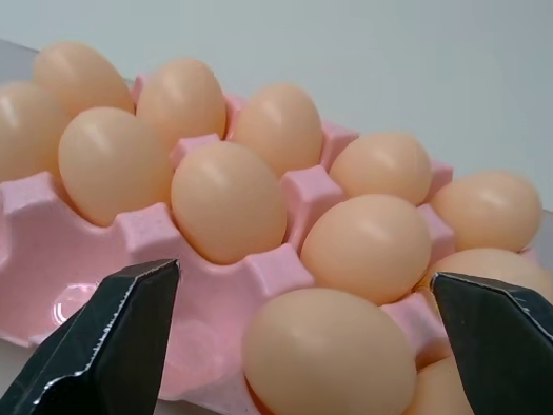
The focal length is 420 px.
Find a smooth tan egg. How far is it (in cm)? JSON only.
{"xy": [329, 362], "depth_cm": 10.3}
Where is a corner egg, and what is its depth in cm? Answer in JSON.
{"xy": [18, 121], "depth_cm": 15.0}
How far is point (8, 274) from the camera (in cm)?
13.7
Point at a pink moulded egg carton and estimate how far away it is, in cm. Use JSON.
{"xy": [24, 260], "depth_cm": 14.1}
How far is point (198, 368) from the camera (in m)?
0.13
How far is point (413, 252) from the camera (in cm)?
13.6
